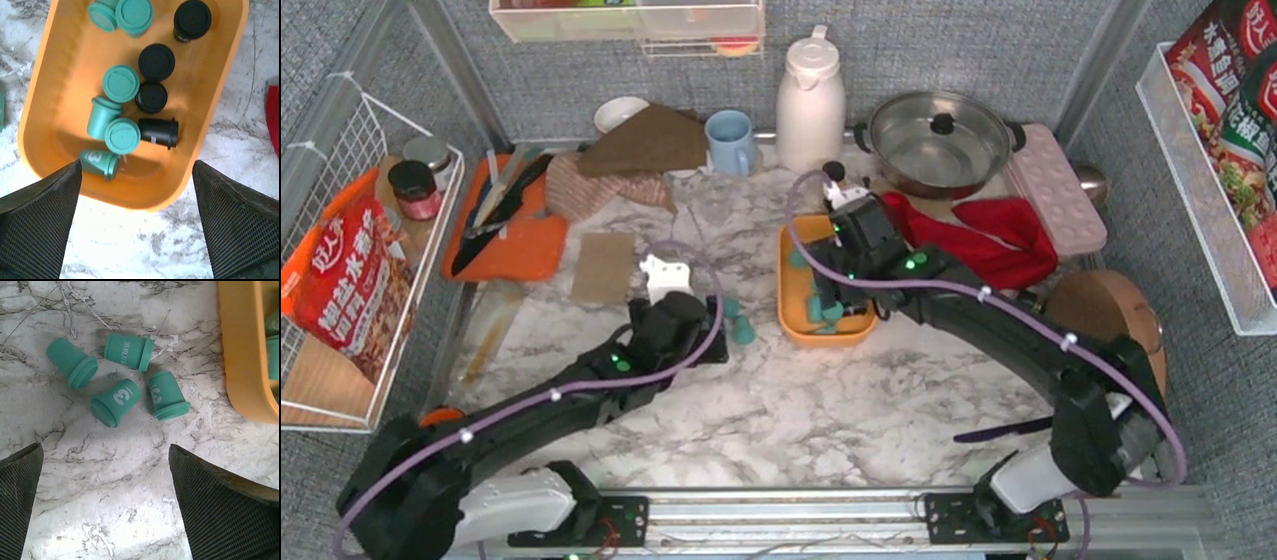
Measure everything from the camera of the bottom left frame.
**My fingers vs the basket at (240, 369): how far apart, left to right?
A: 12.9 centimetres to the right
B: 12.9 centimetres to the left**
A

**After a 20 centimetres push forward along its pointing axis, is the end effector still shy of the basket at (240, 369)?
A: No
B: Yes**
A

